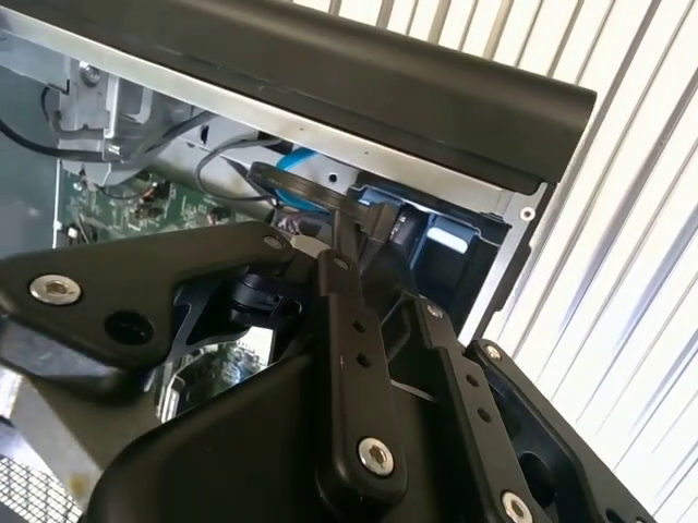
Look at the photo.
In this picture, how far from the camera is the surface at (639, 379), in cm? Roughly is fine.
32 cm
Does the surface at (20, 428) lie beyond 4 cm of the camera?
Yes
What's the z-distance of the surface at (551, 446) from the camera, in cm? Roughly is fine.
9 cm
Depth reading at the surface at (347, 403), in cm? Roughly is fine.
7 cm
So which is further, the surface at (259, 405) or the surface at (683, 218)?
The surface at (683, 218)
